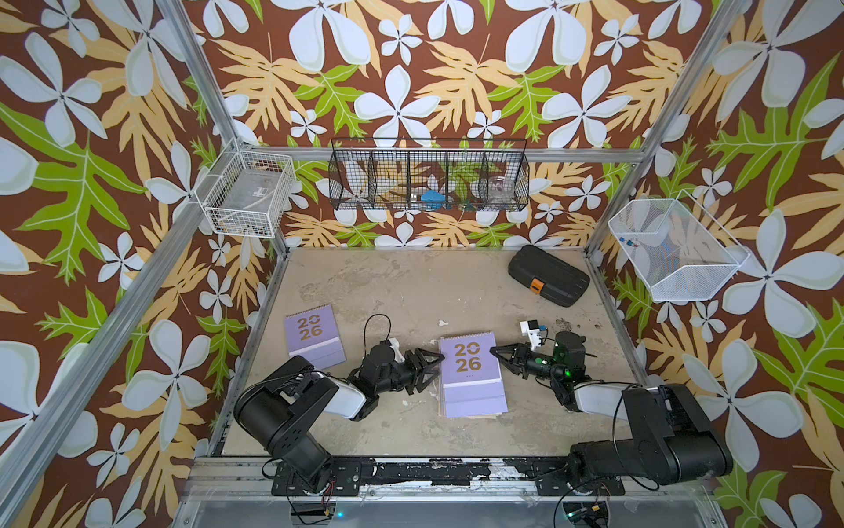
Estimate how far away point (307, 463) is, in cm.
60.9
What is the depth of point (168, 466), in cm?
69.6
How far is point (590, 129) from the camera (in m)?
0.910
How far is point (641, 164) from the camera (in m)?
0.961
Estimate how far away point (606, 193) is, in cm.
108.0
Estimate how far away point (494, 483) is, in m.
0.759
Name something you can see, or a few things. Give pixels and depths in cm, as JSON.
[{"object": "blue object in basket", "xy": [434, 200], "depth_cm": 95.6}, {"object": "black tool case orange latch", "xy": [559, 282], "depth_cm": 106.1}, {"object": "black base rail", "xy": [551, 476], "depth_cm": 75.6}, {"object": "black wire basket back", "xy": [372, 174], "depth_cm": 98.8}]
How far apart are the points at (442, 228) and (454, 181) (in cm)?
23.0
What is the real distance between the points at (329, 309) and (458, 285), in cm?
44.3
